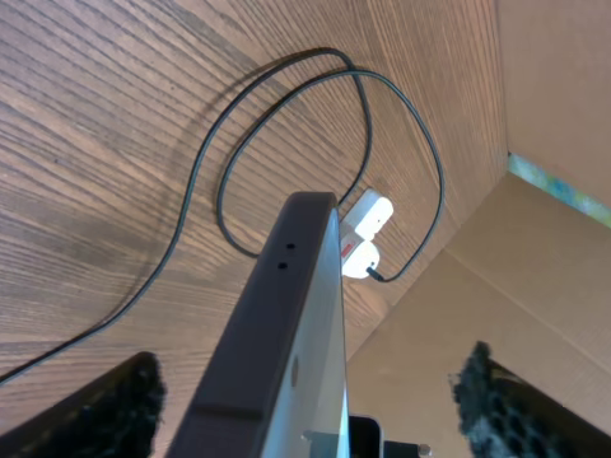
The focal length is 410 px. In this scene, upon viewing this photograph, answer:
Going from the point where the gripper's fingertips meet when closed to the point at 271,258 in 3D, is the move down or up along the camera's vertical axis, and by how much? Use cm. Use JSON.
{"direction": "up", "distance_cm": 2.6}

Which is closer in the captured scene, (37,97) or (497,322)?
(37,97)

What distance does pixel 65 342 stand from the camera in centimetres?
35.5

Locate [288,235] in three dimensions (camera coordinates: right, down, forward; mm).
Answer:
(-5, 2, 123)

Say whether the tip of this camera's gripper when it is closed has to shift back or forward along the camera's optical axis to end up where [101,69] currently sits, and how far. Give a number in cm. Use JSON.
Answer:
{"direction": "forward", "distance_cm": 15.5}

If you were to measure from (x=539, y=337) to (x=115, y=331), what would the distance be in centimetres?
69.9

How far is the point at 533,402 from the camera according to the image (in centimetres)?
6.9

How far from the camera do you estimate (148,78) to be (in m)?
0.27

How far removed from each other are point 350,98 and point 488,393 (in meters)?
0.36

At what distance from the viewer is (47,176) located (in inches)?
10.49

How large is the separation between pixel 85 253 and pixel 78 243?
1.2cm

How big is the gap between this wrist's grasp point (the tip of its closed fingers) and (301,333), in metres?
0.01

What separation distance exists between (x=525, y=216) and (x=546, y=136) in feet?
0.68

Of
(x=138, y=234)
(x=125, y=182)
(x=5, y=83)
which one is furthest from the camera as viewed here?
(x=138, y=234)

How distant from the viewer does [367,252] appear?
0.51m

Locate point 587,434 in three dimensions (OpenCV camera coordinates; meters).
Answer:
(0.042, 0.031, 0.059)

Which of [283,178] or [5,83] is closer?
[5,83]

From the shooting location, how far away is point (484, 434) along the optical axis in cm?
8.7

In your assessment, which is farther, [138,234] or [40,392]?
[40,392]

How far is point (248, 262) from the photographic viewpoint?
0.46 meters

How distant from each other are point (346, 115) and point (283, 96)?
0.09 meters

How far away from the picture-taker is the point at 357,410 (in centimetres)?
84.5

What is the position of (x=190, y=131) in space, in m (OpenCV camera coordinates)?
(-0.086, -0.073, 0.314)

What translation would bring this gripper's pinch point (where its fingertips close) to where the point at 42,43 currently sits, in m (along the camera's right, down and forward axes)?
(-0.143, -0.133, 0.130)

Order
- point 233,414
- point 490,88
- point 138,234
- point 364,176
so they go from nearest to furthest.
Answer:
1. point 233,414
2. point 138,234
3. point 364,176
4. point 490,88

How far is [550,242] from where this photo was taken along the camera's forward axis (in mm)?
771
